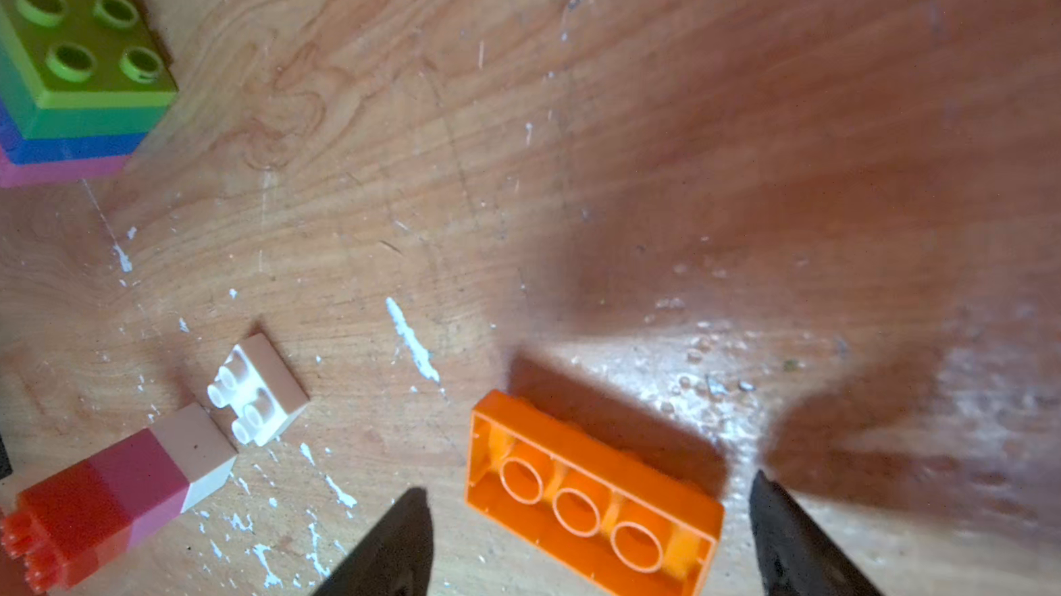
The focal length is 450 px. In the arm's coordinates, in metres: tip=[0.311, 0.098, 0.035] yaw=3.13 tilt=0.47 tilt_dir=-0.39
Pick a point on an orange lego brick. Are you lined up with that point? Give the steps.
Orange lego brick: at (593, 508)
Going straight down, the gripper lands at: (617, 468)
Error right in the image ≈ -0.005 m
Error up in the image ≈ -0.011 m
Image right, in the arm's axes = (cos(yaw), sin(yaw)) = (cos(3.13), sin(3.13)) = (-1.000, 0.012)
Image up, in the arm's axes = (-sin(yaw), cos(yaw)) = (-0.012, -1.000)
Move = error right * image right + error up * image up = -0.005 * (-1.000, 0.012) + (-0.011) * (-0.012, -1.000) = (0.005, 0.011) m
Target = tip + move = (0.311, 0.098) + (0.005, 0.011) = (0.316, 0.109) m
Length of the move = sqrt(0.005^2 + 0.011^2) = 0.012 m
Lined up (within 0.02 m)? 0.012 < 0.02, so yes
